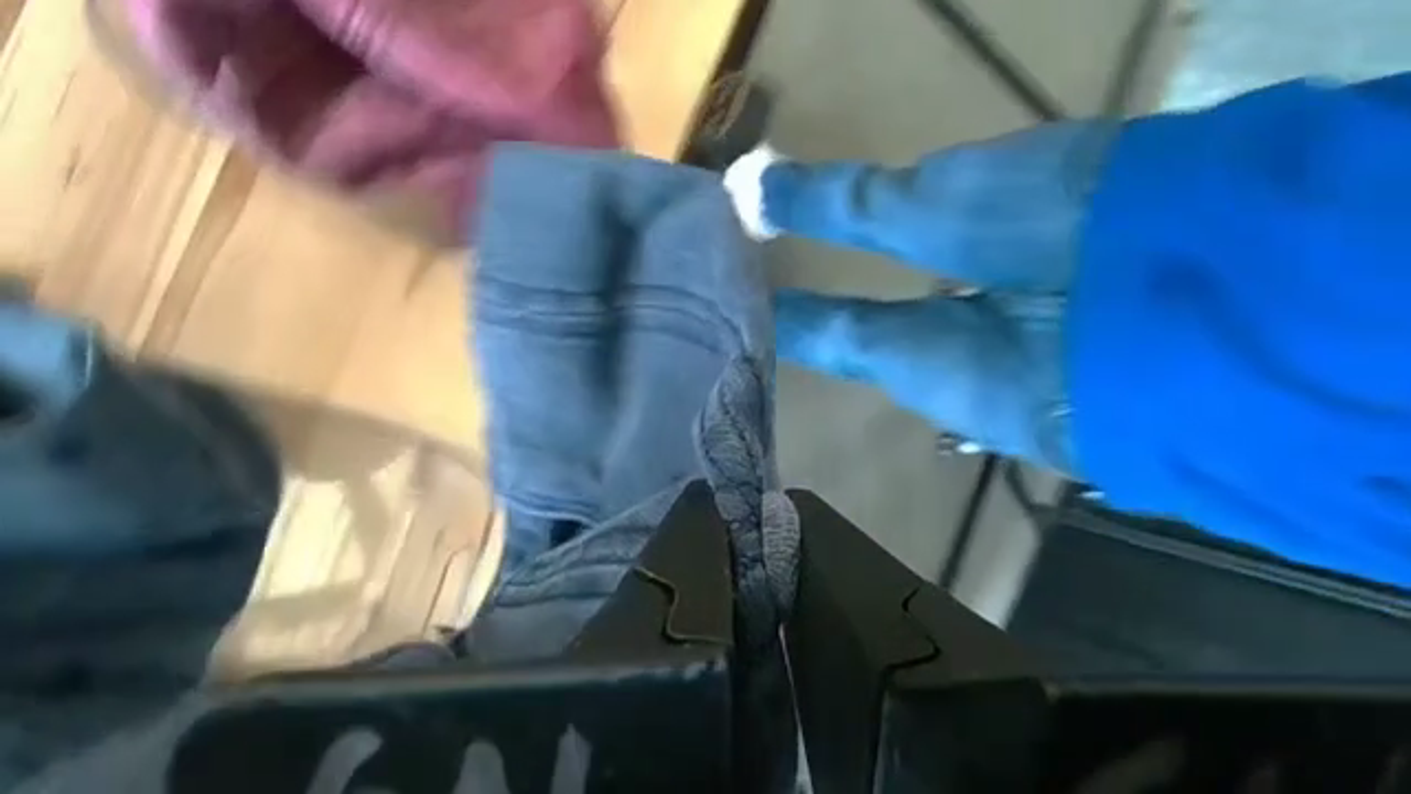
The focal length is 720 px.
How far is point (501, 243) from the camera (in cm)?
17.0
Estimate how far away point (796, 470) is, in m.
1.677
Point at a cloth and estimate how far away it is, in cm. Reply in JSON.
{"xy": [139, 466], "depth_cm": 22.9}
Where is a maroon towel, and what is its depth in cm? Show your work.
Pixel: (369, 89)
Opposite edges: (199, 113), (611, 113)
Span in pixels = 611 - 199 = 412 px
True span ≈ 15.3 cm
Distance from the camera = focal length × true span / span in pixels = 720 × 15.3 / 412 = 26.7 cm
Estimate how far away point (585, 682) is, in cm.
3.5
